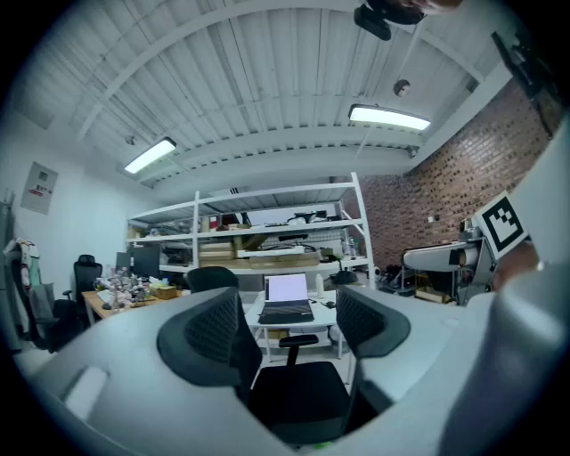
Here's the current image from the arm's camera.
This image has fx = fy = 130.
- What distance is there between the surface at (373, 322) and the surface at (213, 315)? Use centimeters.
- 8 centimeters
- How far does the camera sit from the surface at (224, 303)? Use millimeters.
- 66 millimeters
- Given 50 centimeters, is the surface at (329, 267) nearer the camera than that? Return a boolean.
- false
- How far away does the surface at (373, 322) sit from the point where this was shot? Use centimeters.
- 5 centimeters
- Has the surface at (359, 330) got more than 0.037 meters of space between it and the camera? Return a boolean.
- true
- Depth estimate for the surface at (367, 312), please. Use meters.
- 0.05 meters
